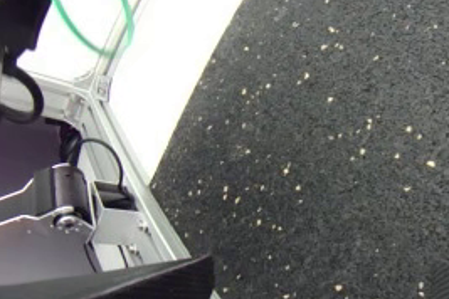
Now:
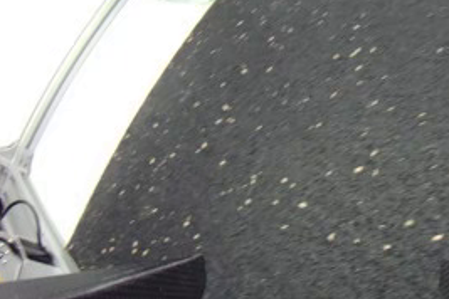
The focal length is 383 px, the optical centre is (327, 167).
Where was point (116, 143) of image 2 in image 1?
[202, 69]
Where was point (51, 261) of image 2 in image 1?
[132, 204]
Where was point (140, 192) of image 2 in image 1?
[230, 128]
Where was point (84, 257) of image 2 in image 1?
[169, 198]
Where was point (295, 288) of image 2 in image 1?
[414, 264]
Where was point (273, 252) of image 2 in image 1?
[391, 218]
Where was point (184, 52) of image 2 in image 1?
out of view
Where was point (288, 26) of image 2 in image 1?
out of view
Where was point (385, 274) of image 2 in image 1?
out of view
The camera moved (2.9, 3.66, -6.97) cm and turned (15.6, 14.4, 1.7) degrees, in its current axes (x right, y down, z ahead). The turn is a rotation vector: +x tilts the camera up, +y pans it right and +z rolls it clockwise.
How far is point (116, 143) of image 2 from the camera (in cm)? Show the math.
Same point in image 1: (202, 69)
Lens distortion: too large to triangulate
Depth by eye ≈ 50.7 cm
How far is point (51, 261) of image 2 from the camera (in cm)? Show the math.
Same point in image 1: (132, 204)
Lens distortion: too large to triangulate
Depth by eye ≈ 42.0 cm
